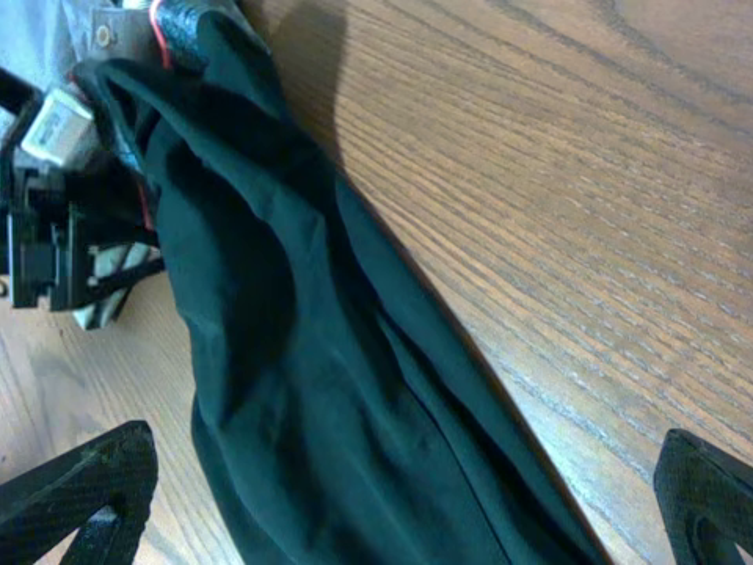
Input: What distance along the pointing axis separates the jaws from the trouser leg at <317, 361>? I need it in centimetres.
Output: 18.6
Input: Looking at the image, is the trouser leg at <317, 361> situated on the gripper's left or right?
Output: left
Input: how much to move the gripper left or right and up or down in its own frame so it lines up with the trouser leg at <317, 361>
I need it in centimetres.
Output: 5.5 to the left / 10.1 down
